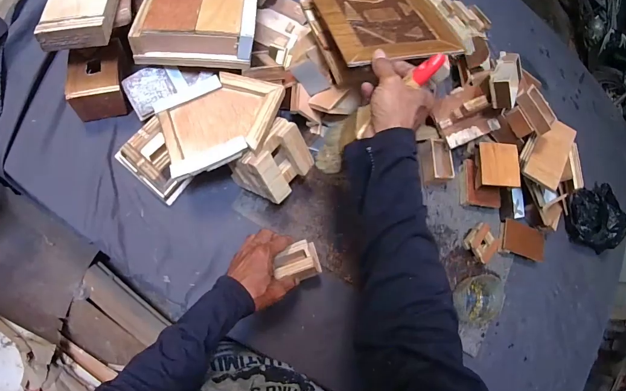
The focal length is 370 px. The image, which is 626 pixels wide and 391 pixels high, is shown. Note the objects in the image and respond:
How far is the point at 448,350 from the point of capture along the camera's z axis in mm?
305

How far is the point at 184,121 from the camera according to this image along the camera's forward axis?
492 millimetres

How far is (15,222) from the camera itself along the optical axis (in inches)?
31.16

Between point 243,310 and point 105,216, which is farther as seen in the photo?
point 105,216

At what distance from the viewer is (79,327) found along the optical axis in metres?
0.948

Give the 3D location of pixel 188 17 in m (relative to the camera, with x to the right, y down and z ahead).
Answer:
(-0.164, -0.248, 0.449)

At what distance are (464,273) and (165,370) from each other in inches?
22.06

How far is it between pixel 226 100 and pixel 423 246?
0.328 m

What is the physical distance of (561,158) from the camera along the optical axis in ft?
2.094

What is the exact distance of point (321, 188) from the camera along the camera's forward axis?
0.619 metres

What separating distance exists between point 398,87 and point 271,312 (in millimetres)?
383

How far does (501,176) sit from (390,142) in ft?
1.237

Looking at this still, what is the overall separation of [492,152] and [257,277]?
1.628 feet

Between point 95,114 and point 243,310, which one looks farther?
point 95,114

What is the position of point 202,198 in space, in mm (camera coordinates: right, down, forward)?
(-170, 5, 554)

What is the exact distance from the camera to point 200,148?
0.464m

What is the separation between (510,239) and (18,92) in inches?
38.98

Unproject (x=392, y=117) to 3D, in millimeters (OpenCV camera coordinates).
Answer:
(82, -78, 362)

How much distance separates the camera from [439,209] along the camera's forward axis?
0.687 m

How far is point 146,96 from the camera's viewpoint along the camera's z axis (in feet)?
1.644
